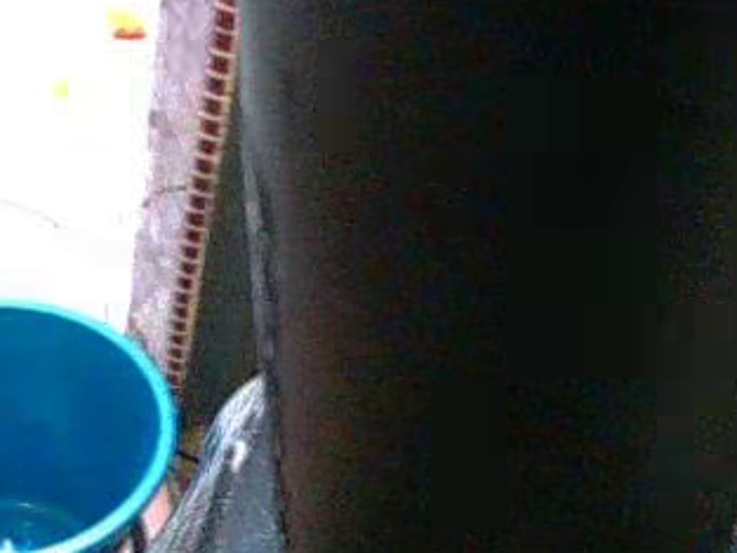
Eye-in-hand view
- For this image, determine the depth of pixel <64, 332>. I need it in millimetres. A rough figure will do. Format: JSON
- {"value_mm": 839}
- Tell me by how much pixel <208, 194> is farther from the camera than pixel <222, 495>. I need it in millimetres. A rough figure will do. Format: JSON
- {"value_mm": 792}
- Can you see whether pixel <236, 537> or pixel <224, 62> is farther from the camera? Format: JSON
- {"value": "pixel <224, 62>"}
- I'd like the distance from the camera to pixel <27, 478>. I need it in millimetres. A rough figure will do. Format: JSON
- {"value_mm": 928}
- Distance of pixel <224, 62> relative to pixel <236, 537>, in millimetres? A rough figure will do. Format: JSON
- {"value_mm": 741}
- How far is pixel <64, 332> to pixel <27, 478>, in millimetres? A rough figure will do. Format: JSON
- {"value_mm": 187}
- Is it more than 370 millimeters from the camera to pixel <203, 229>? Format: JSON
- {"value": true}
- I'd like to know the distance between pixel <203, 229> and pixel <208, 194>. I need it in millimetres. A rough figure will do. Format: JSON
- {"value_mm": 41}
